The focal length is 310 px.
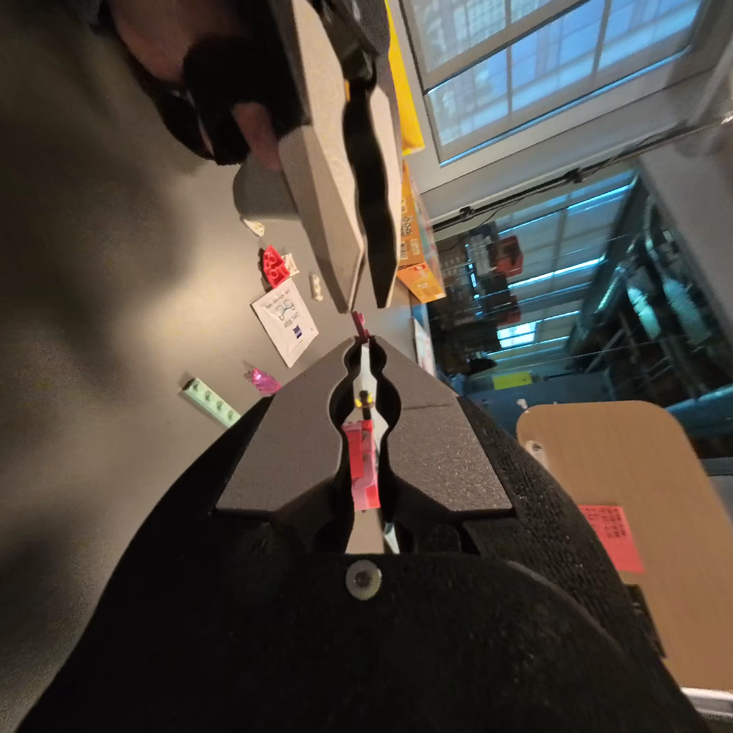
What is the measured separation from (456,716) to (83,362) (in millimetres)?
141

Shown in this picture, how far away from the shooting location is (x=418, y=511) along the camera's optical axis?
0.224 ft

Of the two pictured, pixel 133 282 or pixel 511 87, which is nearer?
pixel 133 282

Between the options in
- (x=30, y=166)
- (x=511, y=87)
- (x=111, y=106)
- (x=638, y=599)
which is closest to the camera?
(x=30, y=166)

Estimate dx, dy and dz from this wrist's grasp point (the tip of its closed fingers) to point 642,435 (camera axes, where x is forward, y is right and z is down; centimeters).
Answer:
(32.1, 42.5, 11.9)

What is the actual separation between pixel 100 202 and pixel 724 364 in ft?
14.148

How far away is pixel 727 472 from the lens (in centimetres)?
261.4

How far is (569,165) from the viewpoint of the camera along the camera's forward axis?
292.4 cm

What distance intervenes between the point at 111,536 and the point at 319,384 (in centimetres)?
9.1

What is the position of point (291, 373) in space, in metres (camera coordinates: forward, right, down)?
(0.221, -0.054, 0.005)

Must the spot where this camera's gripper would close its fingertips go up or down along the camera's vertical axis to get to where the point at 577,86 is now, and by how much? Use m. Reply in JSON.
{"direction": "up", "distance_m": 2.466}

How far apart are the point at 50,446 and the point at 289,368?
13.2 centimetres

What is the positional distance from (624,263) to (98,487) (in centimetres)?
555.4

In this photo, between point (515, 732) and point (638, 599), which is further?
point (638, 599)

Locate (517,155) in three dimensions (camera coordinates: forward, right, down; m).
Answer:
(3.151, 1.551, -2.165)

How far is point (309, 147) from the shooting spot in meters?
0.102

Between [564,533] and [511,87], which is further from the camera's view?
[511,87]

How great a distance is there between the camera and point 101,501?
0.351 ft

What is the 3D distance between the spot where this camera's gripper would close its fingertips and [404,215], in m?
0.455

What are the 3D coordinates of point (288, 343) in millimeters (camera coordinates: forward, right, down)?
(223, -56, -17)

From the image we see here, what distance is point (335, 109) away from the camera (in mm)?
112

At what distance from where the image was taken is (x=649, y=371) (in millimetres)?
4354

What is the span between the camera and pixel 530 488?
0.068m

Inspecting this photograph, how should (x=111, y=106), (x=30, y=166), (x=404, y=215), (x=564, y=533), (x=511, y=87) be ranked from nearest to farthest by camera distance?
(x=564, y=533) → (x=30, y=166) → (x=111, y=106) → (x=404, y=215) → (x=511, y=87)

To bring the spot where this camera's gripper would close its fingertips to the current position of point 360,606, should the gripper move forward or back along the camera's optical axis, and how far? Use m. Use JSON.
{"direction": "back", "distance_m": 0.106}

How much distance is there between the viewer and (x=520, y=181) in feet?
10.075

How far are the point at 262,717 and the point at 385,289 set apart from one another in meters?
0.145
